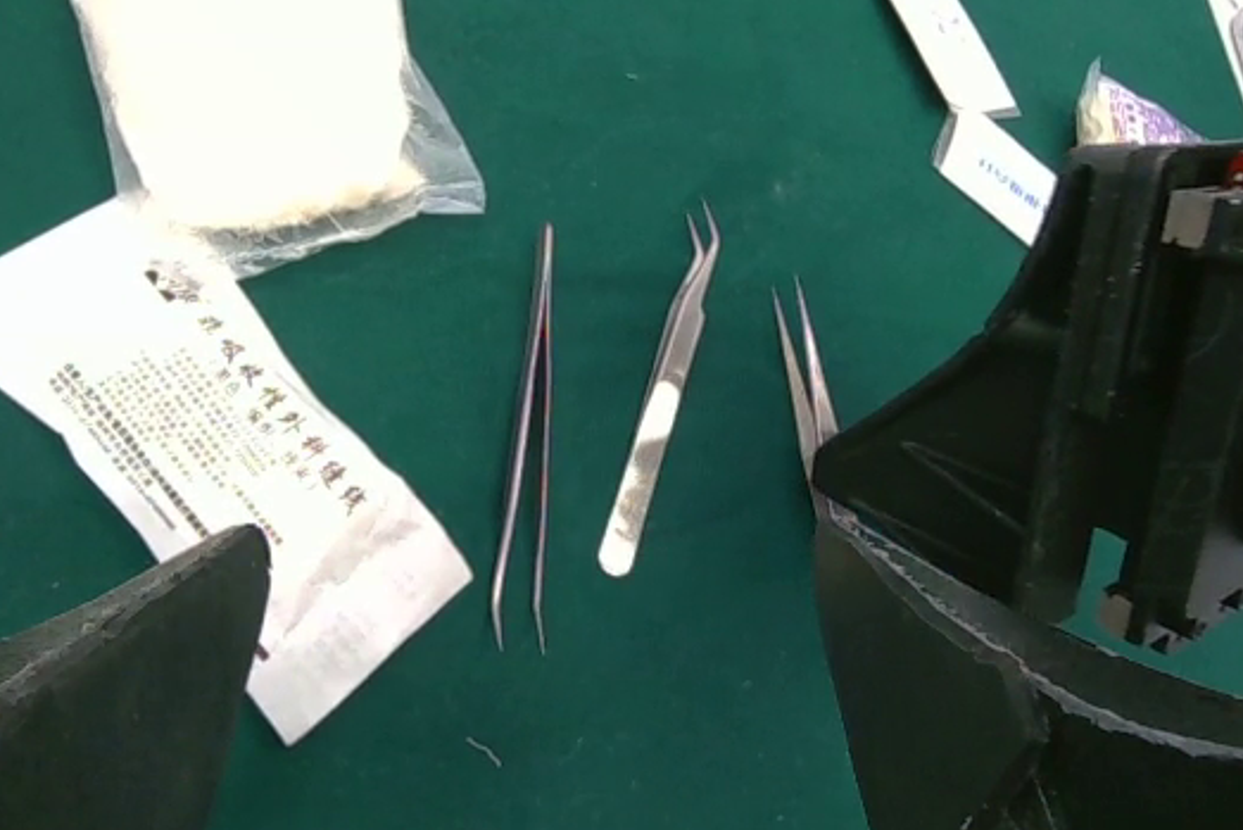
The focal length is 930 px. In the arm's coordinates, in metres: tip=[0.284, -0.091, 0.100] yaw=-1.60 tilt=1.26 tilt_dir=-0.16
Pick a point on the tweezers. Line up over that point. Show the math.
Tweezers: at (685, 317)
Where the gripper would land: (419, 614)
Error right in the image ~ 0.075 m
Error up in the image ~ 0.093 m
Image right, in the arm's axes = (cos(yaw), sin(yaw)) = (cos(-1.60), sin(-1.60)) = (-0.029, -1.000)
Image up, in the arm's axes = (-sin(yaw), cos(yaw)) = (1.000, -0.029)
Move = error right * image right + error up * image up = 0.075 * (-0.029, -1.000) + 0.093 * (1.000, -0.029) = (0.091, -0.078) m
New position = tip + move = (0.284, -0.091) + (0.091, -0.078) = (0.375, -0.169) m
Length of the move = sqrt(0.091**2 + (-0.078)**2) = 0.120 m
Lined up already (within 0.02 m)? 0.120 >= 0.02, so no
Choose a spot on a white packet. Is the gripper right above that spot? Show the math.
White packet: at (279, 127)
Where the gripper would land: (419, 614)
Error right in the image ~ -0.048 m
Error up in the image ~ 0.116 m
Image right, in the arm's axes = (cos(yaw), sin(yaw)) = (cos(-1.60), sin(-1.60)) = (-0.029, -1.000)
Image up, in the arm's axes = (-sin(yaw), cos(yaw)) = (1.000, -0.029)
Move = error right * image right + error up * image up = -0.048 * (-0.029, -1.000) + 0.116 * (1.000, -0.029) = (0.117, 0.045) m
New position = tip + move = (0.284, -0.091) + (0.117, 0.045) = (0.401, -0.046) m
Length of the move = sqrt(0.117**2 + 0.045**2) = 0.125 m
Lined up (within 0.02 m)? 0.125 >= 0.02, so no
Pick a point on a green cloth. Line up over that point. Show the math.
Green cloth: at (654, 29)
Where the gripper would land: (419, 614)
Error right in the image ~ 0.068 m
Error up in the image ~ 0.205 m
Image right, in the arm's axes = (cos(yaw), sin(yaw)) = (cos(-1.60), sin(-1.60)) = (-0.029, -1.000)
Image up, in the arm's axes = (-sin(yaw), cos(yaw)) = (1.000, -0.029)
Move = error right * image right + error up * image up = 0.068 * (-0.029, -1.000) + 0.205 * (1.000, -0.029) = (0.203, -0.074) m
New position = tip + move = (0.284, -0.091) + (0.203, -0.074) = (0.487, -0.165) m
Length of the move = sqrt(0.203**2 + (-0.074)**2) = 0.216 m
Lined up already (within 0.02 m)? 0.216 >= 0.02, so no
